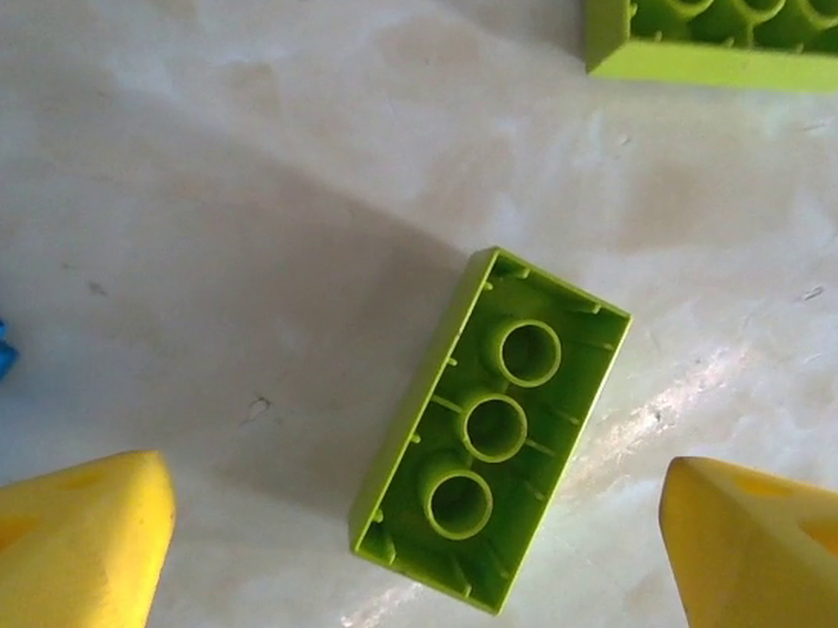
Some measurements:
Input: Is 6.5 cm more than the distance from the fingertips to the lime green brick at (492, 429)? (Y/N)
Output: Y
